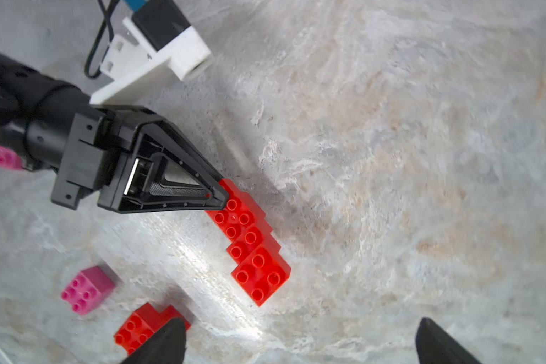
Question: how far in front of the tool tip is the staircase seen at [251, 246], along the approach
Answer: 9.9 cm in the pointing direction.

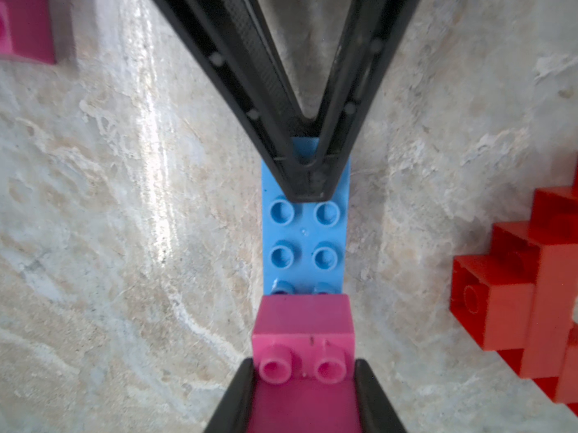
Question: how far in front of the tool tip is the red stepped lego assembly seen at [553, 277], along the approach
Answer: 3.3 cm in the pointing direction.

